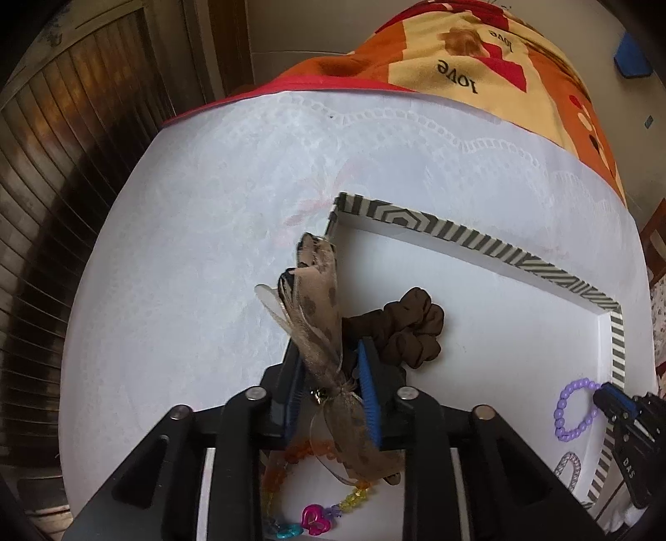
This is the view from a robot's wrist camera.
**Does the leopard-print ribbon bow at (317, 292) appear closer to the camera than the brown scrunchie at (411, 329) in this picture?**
yes

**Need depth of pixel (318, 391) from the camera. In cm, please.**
11.3 cm.

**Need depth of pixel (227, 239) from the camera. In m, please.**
Close to 0.175 m.

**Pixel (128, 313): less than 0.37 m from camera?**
yes

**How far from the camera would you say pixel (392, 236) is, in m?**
0.173 m from the camera.

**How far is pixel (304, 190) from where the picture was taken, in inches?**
Pixel (304, 190) sits about 7.2 in away.

